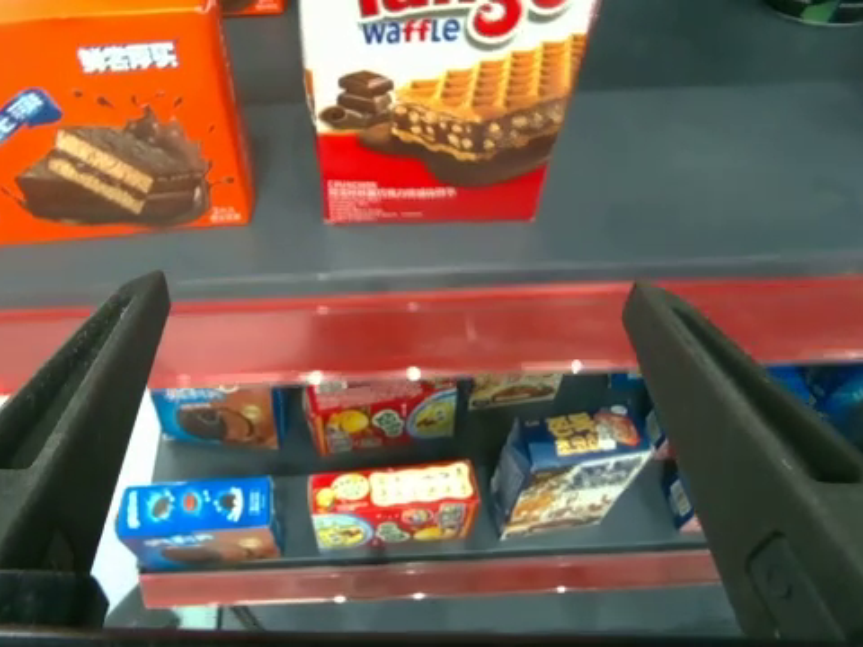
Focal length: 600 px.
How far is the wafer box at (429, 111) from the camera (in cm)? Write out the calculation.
Real size ≈ 9.3 cm
Edge pixels: (311, 111), (567, 111)
Apparent size = 567 − 311 = 256 px
Distance = focal length × real size / apparent size = 600 × 9.3 / 256 = 21.8 cm
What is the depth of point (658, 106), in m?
0.316
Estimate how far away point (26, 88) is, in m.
0.202
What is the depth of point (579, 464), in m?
0.430
